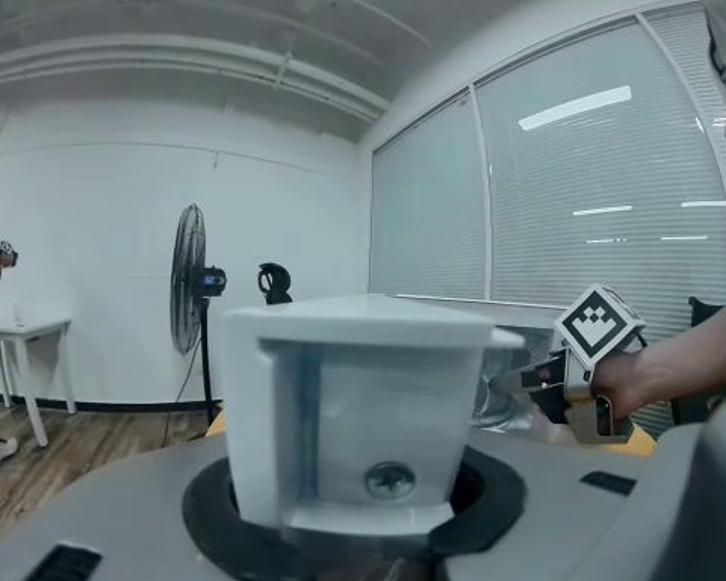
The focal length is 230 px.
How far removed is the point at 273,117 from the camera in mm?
1785

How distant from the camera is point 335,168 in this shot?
2.089 m

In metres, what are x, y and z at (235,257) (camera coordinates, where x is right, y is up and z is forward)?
(-0.989, 0.261, 1.629)

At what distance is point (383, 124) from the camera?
1.905 m

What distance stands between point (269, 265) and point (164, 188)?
4.064ft

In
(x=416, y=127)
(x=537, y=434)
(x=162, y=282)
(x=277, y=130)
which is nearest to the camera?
(x=537, y=434)

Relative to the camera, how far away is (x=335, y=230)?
205.1 centimetres

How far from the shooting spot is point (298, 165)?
1914 mm

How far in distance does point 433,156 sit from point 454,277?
2.824ft

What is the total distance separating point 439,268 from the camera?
1.375 m

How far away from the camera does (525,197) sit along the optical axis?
0.947 meters

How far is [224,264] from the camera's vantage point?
158.9 centimetres

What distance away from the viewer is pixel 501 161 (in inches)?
40.90

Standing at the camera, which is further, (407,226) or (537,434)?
(407,226)

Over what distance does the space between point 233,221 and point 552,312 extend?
1.955 meters

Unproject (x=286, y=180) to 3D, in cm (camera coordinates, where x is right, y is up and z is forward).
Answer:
(-66.1, 97.1, 185.4)

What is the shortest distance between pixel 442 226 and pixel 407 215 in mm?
345

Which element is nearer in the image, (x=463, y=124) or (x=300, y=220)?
(x=463, y=124)

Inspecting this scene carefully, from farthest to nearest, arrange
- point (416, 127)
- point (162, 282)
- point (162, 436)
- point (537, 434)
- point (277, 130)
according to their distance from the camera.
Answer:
point (277, 130)
point (416, 127)
point (162, 282)
point (162, 436)
point (537, 434)

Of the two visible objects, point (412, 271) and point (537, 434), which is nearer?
point (537, 434)

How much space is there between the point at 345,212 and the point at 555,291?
1780 millimetres

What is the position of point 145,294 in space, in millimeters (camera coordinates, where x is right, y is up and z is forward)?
(-1577, -9, 1279)

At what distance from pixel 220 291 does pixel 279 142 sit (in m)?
1.535
